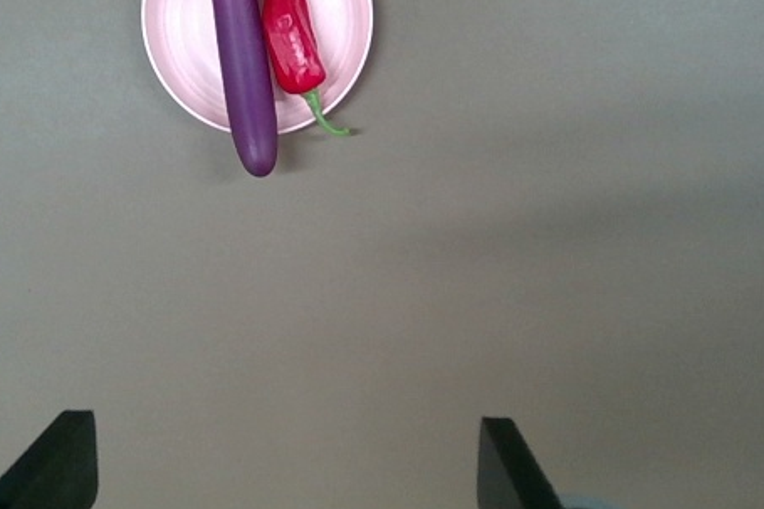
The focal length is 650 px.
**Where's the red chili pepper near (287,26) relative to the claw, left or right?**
My answer: left.

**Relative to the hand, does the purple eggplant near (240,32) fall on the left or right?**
Easy: left.

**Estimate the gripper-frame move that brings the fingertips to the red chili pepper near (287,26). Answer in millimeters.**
Move 24 mm left, 179 mm up and 385 mm forward.

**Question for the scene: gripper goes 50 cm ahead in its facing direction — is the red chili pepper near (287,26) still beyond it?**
nope

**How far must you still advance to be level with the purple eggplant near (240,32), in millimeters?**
Around 372 mm forward.

